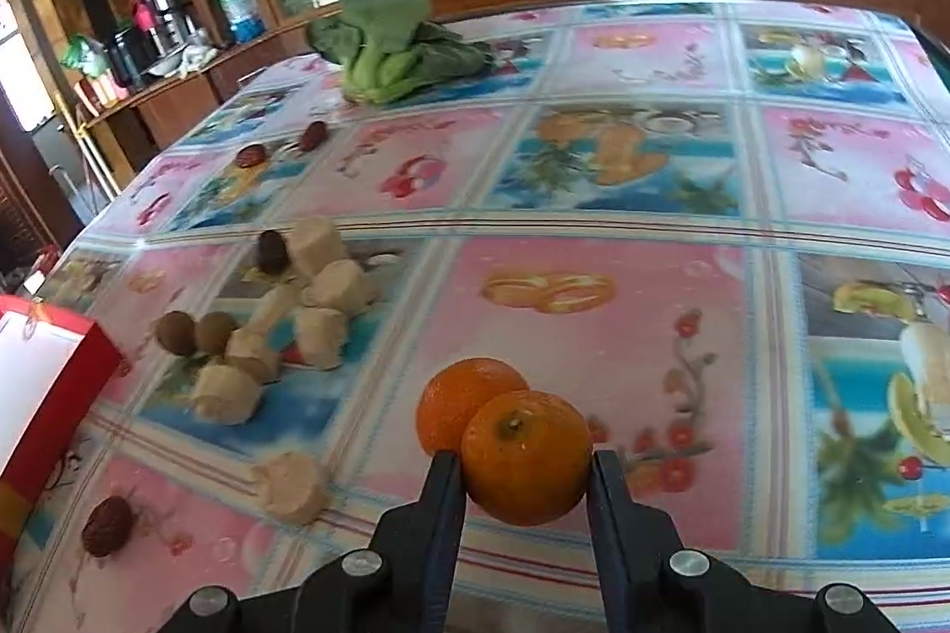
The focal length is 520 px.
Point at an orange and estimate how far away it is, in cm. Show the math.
Location: (472, 382)
Opposite edges: (418, 437), (502, 361)
Apparent size = √((502 - 418)² + (437 - 361)²) = 113 px
Actual size ≈ 3.1 cm
Depth = focal length · actual size / apparent size = 520 · 3.1 / 113 = 14.3 cm
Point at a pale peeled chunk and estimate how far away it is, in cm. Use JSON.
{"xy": [223, 393], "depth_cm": 17.5}
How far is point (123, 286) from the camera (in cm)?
30.2
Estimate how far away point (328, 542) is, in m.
0.150
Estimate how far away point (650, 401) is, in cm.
16.4
